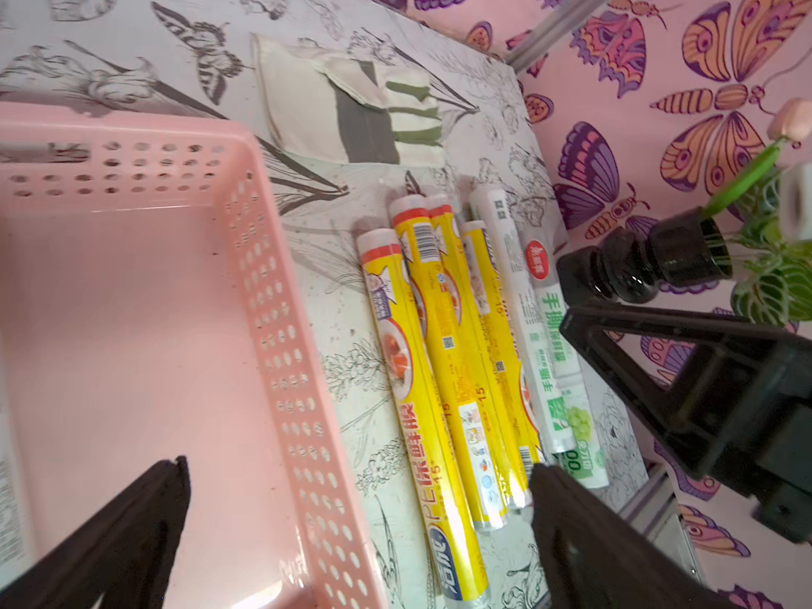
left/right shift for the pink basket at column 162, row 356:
Left 13 cm.
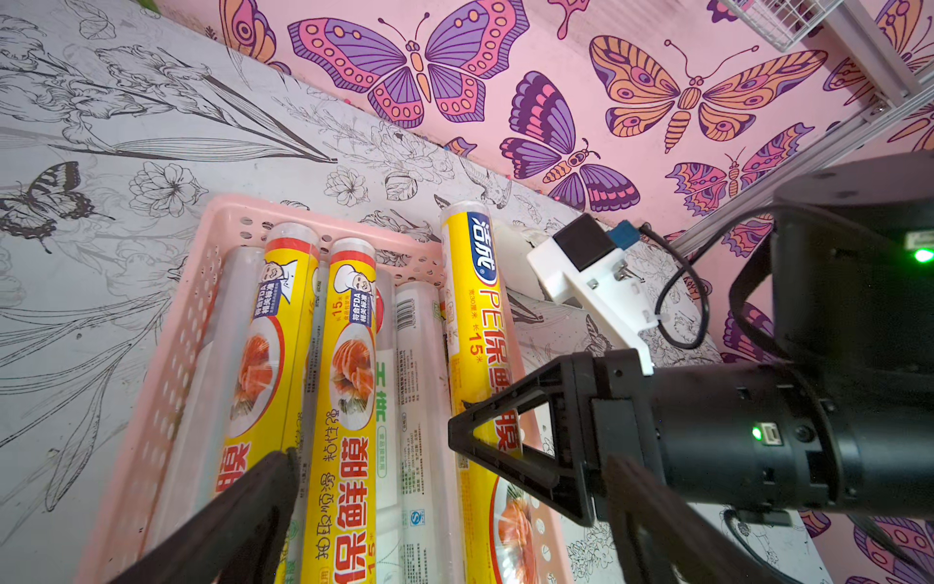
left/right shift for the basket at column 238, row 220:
Left 16 cm.
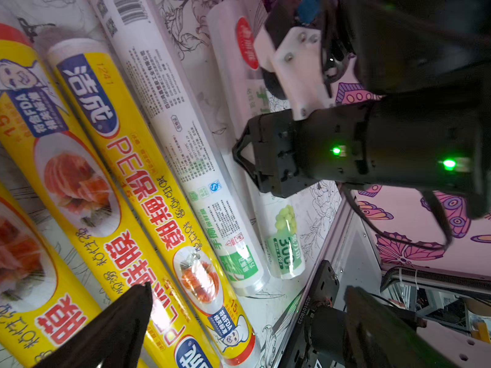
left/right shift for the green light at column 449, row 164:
Right 9 cm.
